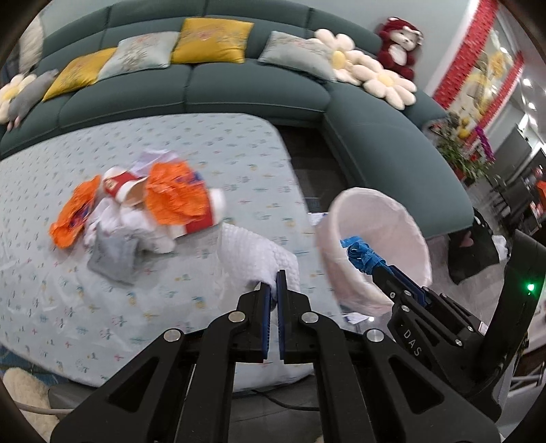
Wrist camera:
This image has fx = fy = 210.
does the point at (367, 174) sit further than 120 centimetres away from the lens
no
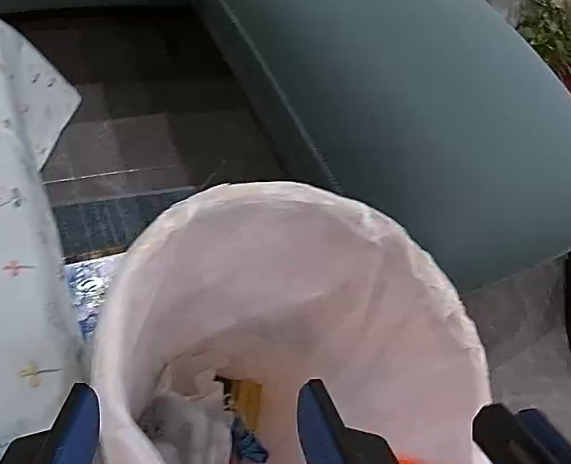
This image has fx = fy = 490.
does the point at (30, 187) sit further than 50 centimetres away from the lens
no
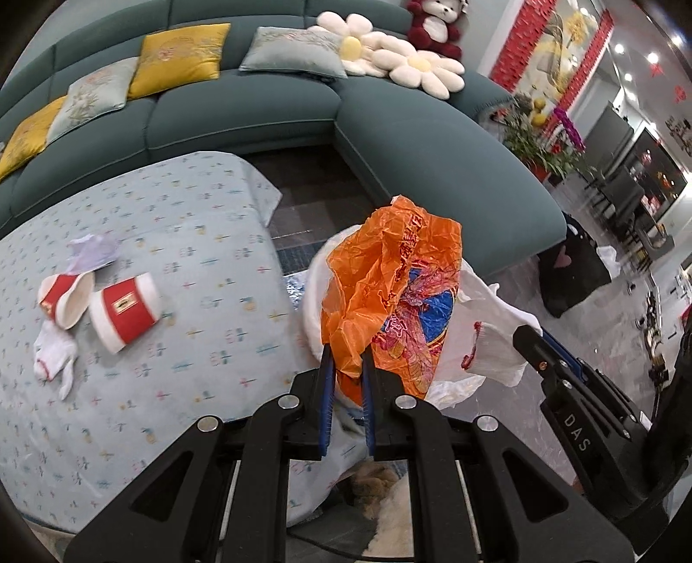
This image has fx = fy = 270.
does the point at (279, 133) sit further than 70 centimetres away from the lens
yes
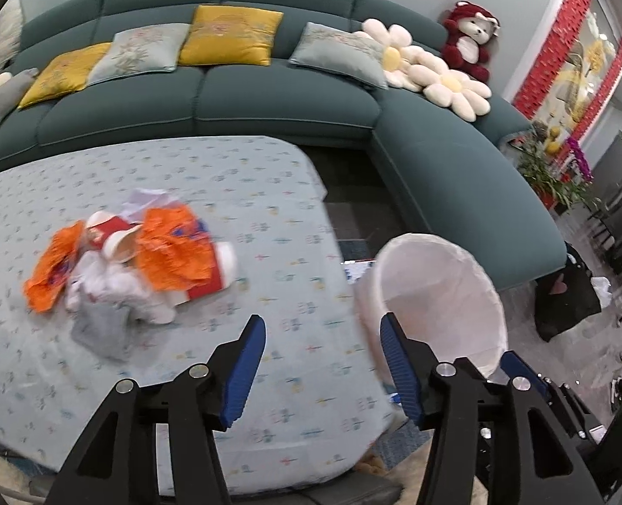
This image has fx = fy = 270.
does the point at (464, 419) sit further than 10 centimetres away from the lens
no
